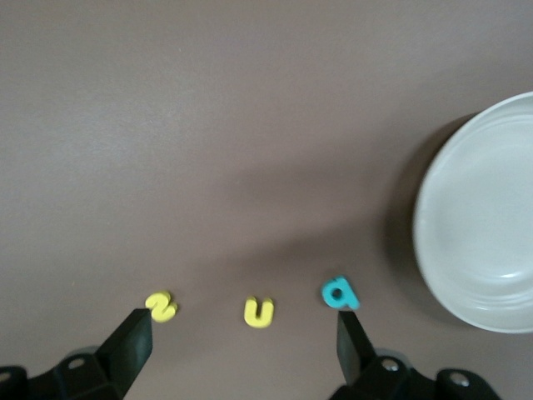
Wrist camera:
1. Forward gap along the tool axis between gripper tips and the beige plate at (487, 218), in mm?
115 mm
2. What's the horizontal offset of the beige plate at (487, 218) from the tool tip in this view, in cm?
right 20.1 cm
